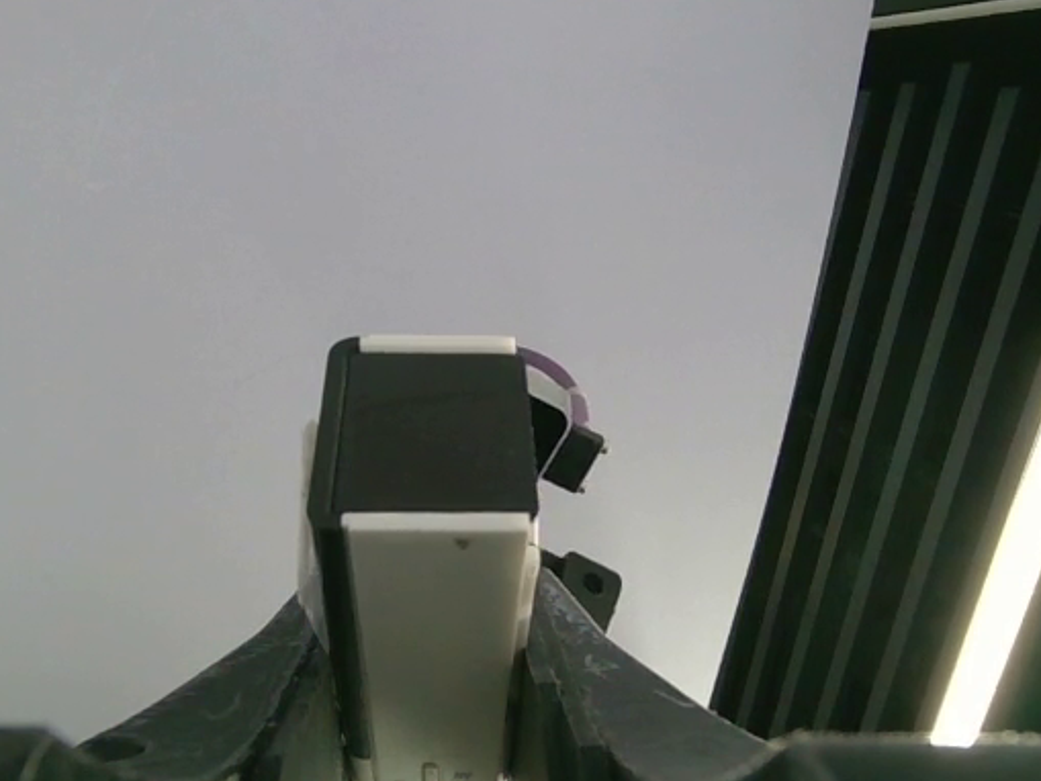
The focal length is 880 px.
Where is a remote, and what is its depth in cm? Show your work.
Pixel: (432, 647)
Endpoints: (321, 641), (521, 645)
Size in the image = sqrt((521 - 321)^2 + (645 - 641)^2) = 200 px
Physical size ≈ 2.3 cm
Depth = focal length * physical size / size in the image = 880 * 2.3 / 200 = 10.1 cm
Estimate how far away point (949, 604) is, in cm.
210.9
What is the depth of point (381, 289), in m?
0.752
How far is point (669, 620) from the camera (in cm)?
95.7
